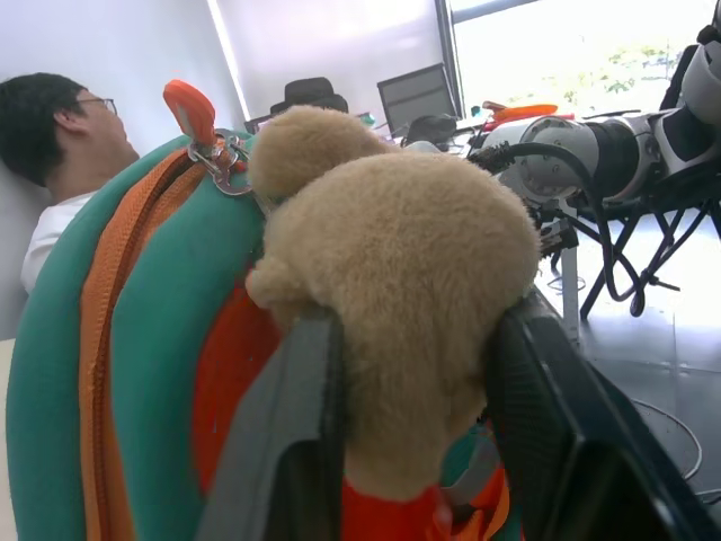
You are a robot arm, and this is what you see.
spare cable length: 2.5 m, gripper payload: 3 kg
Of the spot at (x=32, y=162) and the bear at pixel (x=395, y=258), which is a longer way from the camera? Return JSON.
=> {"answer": "spot at (x=32, y=162)"}
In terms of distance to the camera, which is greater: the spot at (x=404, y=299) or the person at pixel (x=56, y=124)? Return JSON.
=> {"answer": "person at pixel (x=56, y=124)"}
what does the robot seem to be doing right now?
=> It seems to be handling a plush toy next to a green and orange bag.
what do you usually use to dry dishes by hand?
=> A dish towel
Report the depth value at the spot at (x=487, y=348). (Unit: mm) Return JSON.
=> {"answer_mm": 83}
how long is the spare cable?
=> 2.5 m
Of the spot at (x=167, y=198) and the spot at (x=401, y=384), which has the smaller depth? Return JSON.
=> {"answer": "spot at (x=401, y=384)"}
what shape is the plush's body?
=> It's rounded and bulky, with soft fuzzy edges.
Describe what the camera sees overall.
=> A tan plush toy is held between two dark gripper fingers, right beside a green bag with orange trim. A person with glasses is on the left, and a white robot arm with black cables is on the right. Behind them are a monitor, a cluttered desk and a bright window.
